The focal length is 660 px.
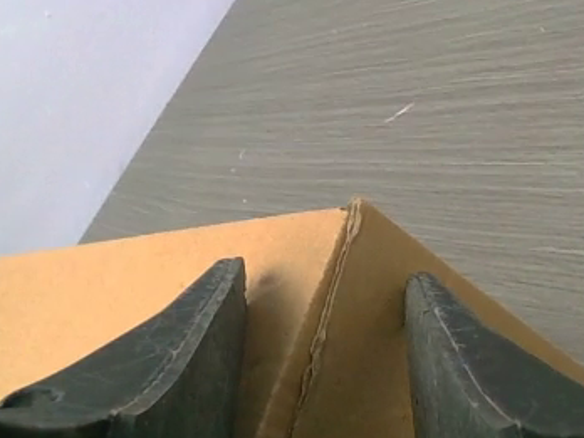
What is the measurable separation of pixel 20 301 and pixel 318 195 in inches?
10.39

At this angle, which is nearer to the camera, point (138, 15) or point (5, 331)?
point (5, 331)

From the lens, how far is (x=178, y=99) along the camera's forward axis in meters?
0.803

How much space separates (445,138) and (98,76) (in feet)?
1.815

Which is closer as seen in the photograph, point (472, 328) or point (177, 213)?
point (472, 328)

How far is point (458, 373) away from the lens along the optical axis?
9.1 cm

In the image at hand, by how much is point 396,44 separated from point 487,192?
7.89 inches

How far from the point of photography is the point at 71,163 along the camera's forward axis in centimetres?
82.9

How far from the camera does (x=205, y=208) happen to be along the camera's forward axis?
600mm

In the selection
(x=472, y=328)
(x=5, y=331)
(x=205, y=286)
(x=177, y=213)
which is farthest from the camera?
(x=177, y=213)

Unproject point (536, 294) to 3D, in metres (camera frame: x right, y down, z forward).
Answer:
(0.118, 0.037, 0.311)

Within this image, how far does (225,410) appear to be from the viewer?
0.126m

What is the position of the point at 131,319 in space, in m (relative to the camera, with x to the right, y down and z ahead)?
(-0.044, 0.028, 0.186)

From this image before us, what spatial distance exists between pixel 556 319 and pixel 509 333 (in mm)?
137

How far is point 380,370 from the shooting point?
0.145 metres

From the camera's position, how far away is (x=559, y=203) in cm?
32.9

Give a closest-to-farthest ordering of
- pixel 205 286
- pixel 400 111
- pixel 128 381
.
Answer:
pixel 128 381 → pixel 205 286 → pixel 400 111

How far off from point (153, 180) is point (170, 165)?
0.029 meters

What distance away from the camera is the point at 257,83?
67.0cm

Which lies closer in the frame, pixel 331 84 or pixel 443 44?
pixel 443 44

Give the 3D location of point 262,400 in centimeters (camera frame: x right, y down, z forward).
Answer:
(-0.6, 3.5, 12.9)

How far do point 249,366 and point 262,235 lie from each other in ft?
0.124

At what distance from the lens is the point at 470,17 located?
471 mm
